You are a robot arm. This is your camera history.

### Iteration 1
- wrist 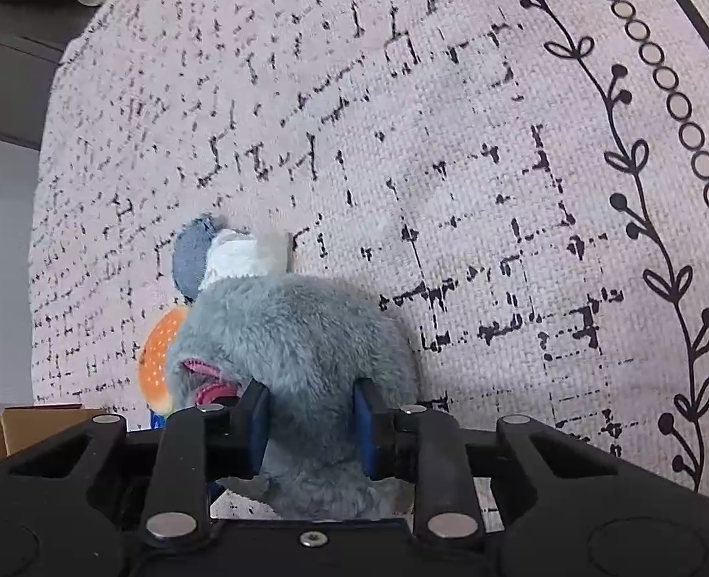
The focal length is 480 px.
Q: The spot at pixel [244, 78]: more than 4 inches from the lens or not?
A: Yep.
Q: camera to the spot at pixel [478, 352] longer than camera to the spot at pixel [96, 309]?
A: Nope.
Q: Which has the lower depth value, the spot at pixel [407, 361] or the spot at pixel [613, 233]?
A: That's the spot at pixel [613, 233].

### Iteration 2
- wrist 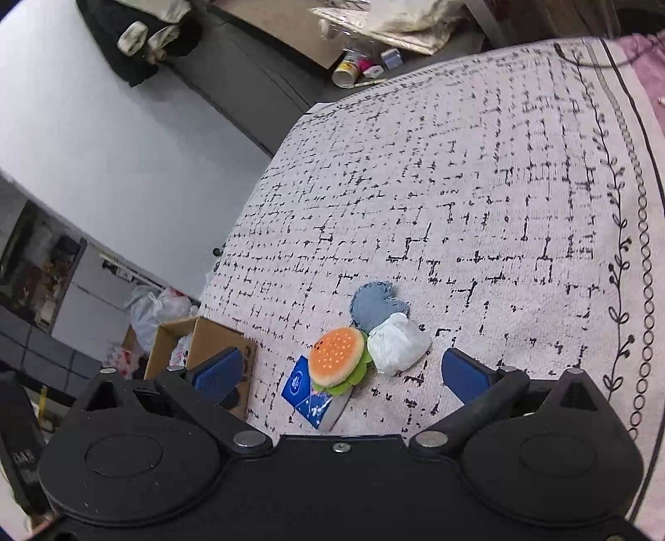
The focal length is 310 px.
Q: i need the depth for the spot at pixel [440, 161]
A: It's about 13 inches away.
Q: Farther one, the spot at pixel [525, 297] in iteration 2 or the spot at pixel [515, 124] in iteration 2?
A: The spot at pixel [515, 124] in iteration 2.
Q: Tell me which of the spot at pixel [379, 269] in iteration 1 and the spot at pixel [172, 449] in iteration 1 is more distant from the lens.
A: The spot at pixel [379, 269] in iteration 1 lies farther out.
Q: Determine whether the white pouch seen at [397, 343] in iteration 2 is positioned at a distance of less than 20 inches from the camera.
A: Yep.
